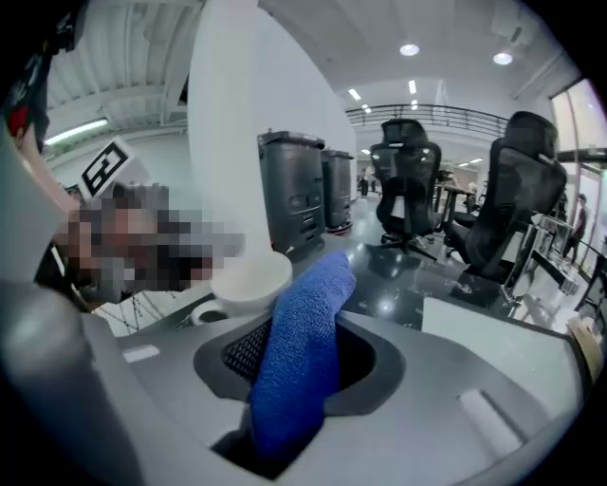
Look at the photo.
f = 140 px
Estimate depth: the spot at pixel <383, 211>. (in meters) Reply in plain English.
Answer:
1.062 meters from the camera.
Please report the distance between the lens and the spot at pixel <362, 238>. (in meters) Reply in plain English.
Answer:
Looks like 1.731 meters.
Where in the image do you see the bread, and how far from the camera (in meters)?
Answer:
I don't see the bread anywhere in the frame.
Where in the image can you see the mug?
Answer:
<248, 279>
